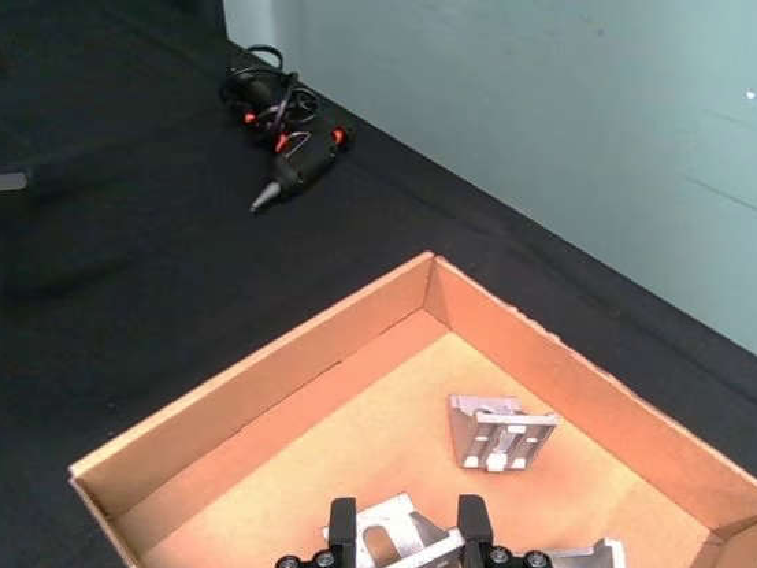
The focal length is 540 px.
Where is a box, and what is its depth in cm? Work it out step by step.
Pixel: (221, 486)
Endpoints: (91, 453), (720, 455)
Span in the image = sqrt((720 - 91)^2 + (455 - 453)^2) = 629 px
Real span: about 25.4 cm
Distance = focal length * real span / span in the image = 540 * 25.4 / 629 = 21.8 cm
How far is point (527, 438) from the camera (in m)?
0.233
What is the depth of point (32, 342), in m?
0.278
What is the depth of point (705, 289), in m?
0.598
